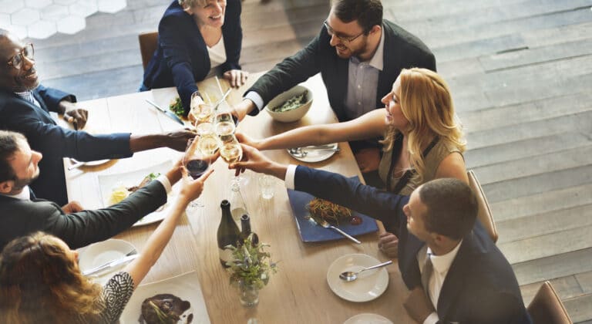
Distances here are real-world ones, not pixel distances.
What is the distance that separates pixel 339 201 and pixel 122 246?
33.1 inches

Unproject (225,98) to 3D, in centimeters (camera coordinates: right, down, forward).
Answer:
(-35, -31, 282)

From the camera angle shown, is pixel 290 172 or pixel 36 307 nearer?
pixel 36 307

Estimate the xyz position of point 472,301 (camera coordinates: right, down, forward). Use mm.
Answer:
(551, 433, 1783)

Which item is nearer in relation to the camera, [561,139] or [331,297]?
[331,297]

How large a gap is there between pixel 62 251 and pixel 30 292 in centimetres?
14

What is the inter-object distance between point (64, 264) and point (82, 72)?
3.00m

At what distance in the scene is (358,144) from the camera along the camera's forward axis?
2896mm

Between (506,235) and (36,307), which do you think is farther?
(506,235)

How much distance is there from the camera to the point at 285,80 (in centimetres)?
272

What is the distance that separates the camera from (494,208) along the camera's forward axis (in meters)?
3.44

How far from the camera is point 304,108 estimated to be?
2.64m

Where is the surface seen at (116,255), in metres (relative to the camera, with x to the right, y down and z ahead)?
(-0.67, 0.35, 2.15)

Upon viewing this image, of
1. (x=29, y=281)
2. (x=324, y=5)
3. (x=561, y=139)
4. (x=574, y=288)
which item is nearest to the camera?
(x=29, y=281)

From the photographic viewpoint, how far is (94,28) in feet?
15.4

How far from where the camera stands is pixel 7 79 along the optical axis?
8.04 ft

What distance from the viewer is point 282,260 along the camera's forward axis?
2.12 meters

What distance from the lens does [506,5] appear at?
4855mm

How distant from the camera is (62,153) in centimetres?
243

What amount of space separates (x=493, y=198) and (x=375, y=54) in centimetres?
140

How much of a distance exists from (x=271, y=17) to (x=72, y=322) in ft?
11.7

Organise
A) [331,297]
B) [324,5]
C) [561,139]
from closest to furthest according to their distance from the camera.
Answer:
[331,297], [561,139], [324,5]

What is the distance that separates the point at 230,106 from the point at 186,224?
0.72 meters
